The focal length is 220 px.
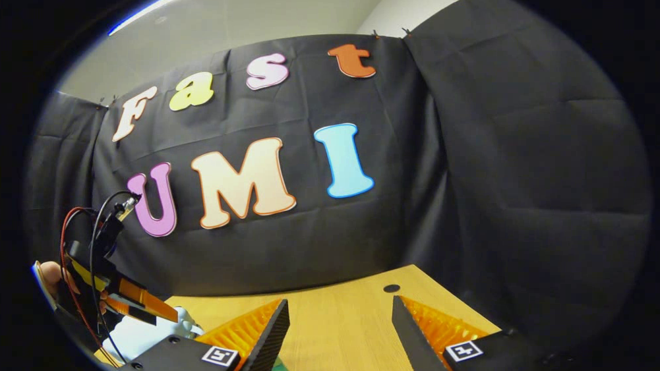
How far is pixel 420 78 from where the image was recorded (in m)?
0.833

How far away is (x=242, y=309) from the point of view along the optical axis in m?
0.581

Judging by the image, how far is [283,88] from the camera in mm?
798

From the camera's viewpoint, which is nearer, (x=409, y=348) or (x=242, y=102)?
(x=409, y=348)

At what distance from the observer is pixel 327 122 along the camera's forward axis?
0.779 m

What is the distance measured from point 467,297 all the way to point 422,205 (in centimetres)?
55.0

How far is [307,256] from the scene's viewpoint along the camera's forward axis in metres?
0.702

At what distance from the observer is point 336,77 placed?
2.687 feet

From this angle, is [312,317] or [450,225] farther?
[450,225]

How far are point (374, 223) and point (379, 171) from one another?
21.0 centimetres

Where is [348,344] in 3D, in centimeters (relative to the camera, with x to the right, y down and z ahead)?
(3.9, 41.3, 35.8)

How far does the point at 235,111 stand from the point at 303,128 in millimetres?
310

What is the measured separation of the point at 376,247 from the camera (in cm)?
72.6

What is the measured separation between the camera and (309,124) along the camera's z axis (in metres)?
0.776

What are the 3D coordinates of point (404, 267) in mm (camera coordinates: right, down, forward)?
(286, 349, 722)

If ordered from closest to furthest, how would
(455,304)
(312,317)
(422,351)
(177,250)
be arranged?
(422,351), (455,304), (312,317), (177,250)

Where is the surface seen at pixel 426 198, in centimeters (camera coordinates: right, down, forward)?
(37.8, 4.8, 77.0)

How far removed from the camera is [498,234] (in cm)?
55.8

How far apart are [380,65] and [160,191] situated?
1143 millimetres

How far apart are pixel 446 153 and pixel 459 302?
65.9 centimetres

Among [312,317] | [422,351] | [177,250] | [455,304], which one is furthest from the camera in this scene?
[177,250]

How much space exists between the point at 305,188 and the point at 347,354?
1.917ft

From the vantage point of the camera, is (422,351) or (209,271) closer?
(422,351)
